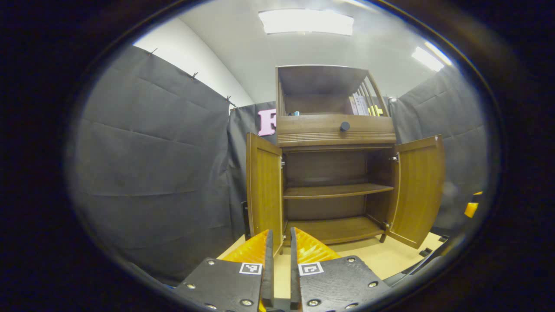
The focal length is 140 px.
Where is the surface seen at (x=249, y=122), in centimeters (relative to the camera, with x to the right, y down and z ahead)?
(-28.8, -41.0, 137.4)

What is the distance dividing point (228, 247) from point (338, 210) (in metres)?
1.025

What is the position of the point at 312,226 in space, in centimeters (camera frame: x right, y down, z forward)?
(19.6, 44.6, 68.2)

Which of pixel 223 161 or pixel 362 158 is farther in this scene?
pixel 223 161

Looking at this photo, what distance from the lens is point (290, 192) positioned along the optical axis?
0.639m

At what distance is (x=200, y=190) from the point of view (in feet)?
2.992

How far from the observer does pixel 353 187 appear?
599 millimetres

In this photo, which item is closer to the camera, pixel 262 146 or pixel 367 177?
pixel 262 146

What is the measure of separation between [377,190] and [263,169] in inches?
19.33

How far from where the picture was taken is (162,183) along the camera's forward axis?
0.614 metres

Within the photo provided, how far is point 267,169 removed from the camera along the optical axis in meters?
0.415

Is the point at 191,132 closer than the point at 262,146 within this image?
No

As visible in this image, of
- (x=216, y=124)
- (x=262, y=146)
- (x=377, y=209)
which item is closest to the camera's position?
(x=262, y=146)

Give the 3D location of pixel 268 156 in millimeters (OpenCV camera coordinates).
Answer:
(-28, -2, 428)

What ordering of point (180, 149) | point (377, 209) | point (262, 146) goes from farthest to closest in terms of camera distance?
point (180, 149) > point (377, 209) > point (262, 146)

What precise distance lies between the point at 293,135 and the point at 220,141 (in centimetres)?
96.3

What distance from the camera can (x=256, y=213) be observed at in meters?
0.316

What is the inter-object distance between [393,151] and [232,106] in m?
1.688

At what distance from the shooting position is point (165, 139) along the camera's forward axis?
2.195ft

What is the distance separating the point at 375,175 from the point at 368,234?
0.367 metres

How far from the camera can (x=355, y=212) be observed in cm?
73.1

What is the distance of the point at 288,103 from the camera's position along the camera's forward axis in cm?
90.8

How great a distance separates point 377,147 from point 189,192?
3.782ft
